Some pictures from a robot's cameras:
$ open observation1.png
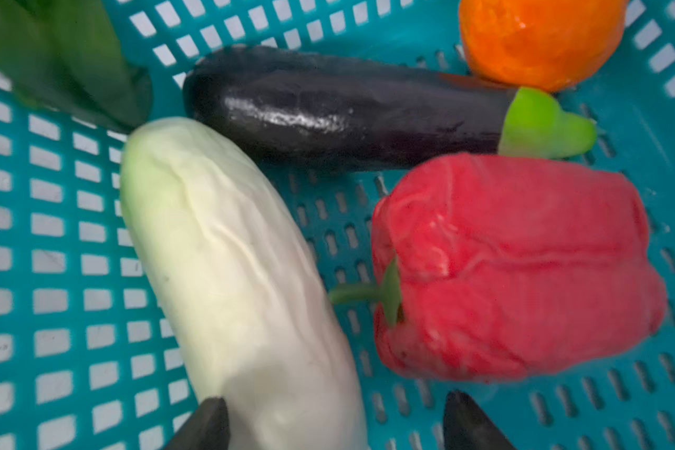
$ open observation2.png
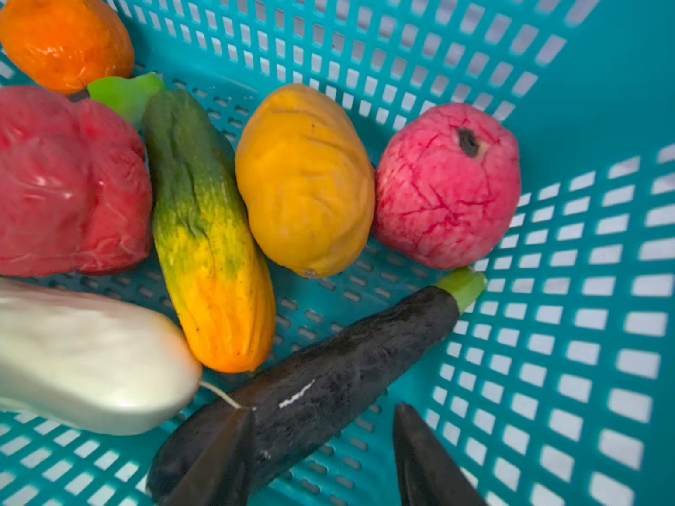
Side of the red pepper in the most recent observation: left.
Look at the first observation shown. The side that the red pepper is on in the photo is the right.
